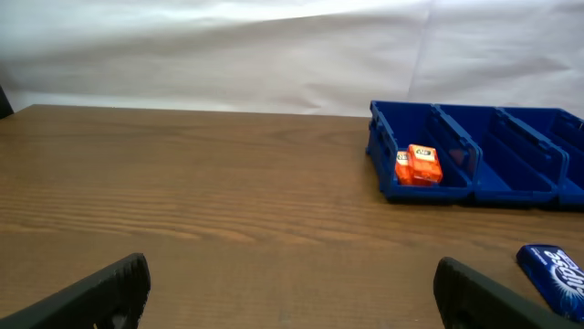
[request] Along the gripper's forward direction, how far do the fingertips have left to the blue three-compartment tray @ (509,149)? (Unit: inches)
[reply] 12.7in.
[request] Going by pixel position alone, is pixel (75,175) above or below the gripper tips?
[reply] Above.
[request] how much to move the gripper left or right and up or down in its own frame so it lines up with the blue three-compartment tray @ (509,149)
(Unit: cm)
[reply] Right: 29.0cm, then down: 8.8cm.
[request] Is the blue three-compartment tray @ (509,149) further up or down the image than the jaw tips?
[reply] Up.
